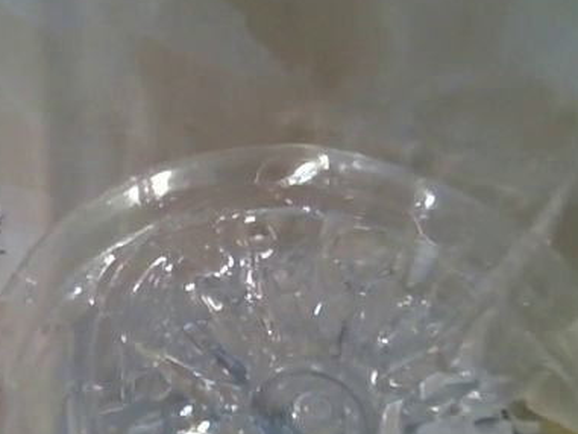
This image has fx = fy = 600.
The spot at pixel 96,50 appears at a camera distance of 8 centimetres.
Seen from the camera, the spot at pixel 290,424 lies at a depth of 9 centimetres.
The distance from the spot at pixel 290,424 to the spot at pixel 97,299 is 3 centimetres.
The straight-line distance between the spot at pixel 96,50 and the spot at pixel 153,163 is 2 centimetres.
